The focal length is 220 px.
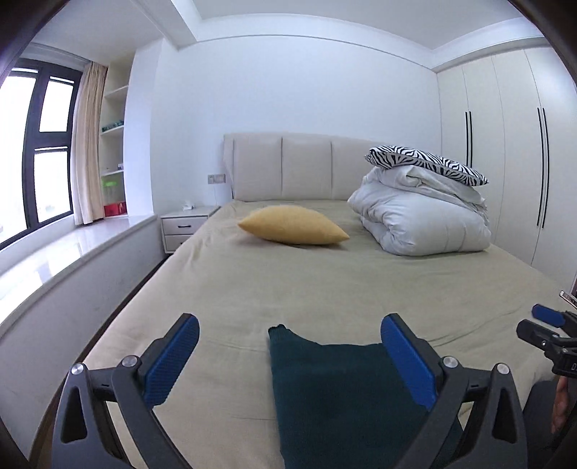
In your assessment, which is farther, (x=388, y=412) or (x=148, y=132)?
(x=148, y=132)

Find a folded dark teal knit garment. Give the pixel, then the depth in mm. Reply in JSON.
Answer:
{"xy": [343, 393], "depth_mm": 271}

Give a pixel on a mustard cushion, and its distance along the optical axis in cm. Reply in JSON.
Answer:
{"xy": [292, 226], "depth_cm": 82.3}

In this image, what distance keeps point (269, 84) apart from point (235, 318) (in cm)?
226.7

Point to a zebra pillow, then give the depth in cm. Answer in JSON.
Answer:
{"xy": [426, 162], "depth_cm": 72.1}

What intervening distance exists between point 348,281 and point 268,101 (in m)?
2.06

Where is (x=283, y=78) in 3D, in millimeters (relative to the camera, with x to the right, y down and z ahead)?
(-52, -1744, 1756)

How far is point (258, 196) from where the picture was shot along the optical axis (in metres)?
1.98

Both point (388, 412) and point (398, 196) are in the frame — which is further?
point (398, 196)

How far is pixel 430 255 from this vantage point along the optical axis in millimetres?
767

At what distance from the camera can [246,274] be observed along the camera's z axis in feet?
2.04

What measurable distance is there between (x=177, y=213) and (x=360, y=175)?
1740 millimetres

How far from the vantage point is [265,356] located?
0.35 m

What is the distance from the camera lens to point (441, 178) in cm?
72.3

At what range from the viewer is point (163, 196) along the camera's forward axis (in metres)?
2.08

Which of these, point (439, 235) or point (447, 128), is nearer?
point (439, 235)

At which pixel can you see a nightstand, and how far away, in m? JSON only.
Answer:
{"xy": [186, 226], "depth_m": 1.767}

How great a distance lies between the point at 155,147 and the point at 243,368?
2398mm

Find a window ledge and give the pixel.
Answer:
[54, 260]

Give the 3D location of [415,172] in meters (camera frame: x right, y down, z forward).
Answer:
(0.501, -0.304, 0.733)

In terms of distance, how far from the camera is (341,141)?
180.9 centimetres

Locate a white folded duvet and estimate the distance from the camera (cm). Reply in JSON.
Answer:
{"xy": [422, 217], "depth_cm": 70.9}

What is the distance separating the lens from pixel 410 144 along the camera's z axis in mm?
1951
